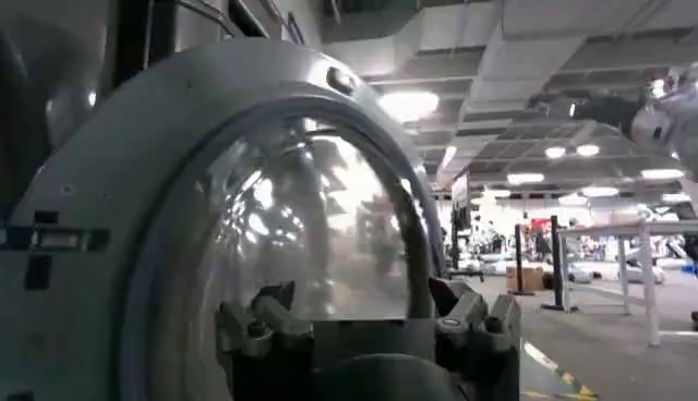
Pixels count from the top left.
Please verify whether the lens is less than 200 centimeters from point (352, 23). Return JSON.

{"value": false}

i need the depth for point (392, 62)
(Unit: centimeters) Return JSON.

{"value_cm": 570.6}

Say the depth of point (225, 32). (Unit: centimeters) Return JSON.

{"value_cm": 47.5}

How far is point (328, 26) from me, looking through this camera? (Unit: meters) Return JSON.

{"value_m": 5.209}

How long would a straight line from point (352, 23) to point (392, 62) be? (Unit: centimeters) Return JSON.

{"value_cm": 89.7}

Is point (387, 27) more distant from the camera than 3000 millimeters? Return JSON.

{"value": true}

